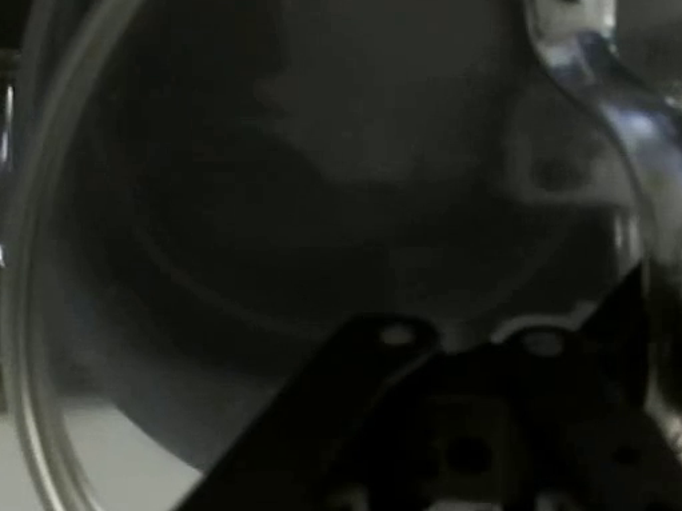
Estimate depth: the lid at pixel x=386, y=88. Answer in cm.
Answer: ~16.6 cm
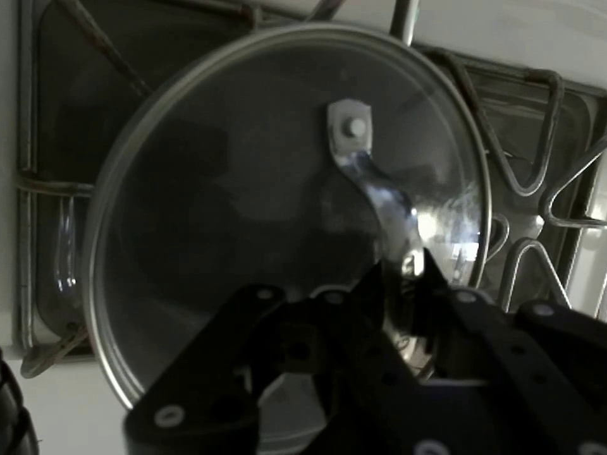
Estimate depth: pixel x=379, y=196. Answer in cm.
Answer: ~14.3 cm
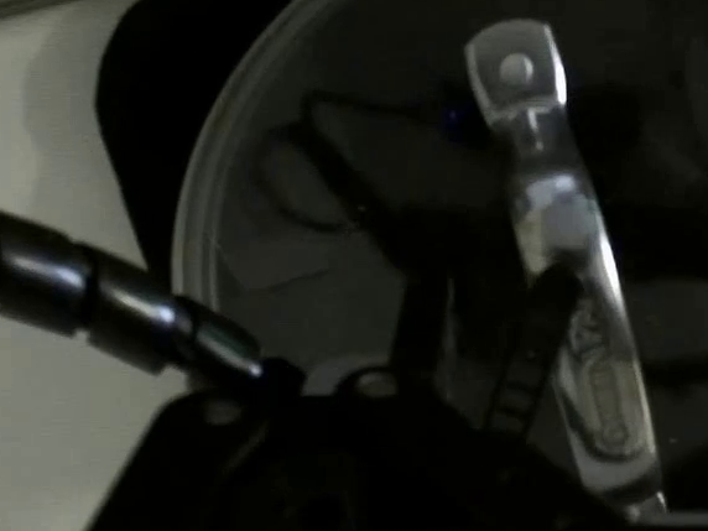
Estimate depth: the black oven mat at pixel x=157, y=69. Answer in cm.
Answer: ~20.4 cm
